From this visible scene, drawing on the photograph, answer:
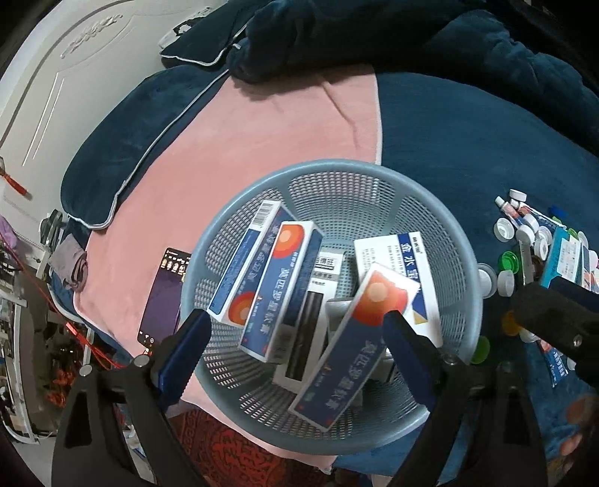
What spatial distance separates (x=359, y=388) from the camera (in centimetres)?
12.9

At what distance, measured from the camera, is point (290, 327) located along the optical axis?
0.602 feet

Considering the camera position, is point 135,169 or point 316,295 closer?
point 316,295

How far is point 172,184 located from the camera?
0.369 m

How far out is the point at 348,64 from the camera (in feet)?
1.334

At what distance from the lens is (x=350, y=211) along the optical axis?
24.5cm

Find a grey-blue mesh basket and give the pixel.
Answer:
[446,225]

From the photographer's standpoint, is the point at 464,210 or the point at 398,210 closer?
the point at 398,210

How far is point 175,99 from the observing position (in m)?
0.477

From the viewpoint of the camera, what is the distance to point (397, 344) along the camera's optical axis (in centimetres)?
8.9

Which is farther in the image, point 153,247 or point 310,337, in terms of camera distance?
point 153,247

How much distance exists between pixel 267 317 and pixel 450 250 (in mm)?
164

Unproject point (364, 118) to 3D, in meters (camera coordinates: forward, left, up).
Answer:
(0.341, -0.113, 0.227)

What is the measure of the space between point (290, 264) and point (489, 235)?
24.5 centimetres

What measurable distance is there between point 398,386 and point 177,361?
0.596ft

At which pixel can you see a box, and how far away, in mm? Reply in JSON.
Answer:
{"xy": [356, 345], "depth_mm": 136}

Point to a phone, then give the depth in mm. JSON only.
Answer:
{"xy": [161, 296], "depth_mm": 281}

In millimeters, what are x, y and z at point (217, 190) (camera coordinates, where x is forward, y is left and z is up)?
(341, 129, 94)

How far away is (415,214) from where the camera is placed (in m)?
0.193

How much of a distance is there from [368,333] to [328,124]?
13.57 inches

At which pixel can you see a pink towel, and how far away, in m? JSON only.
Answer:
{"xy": [243, 124], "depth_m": 0.411}
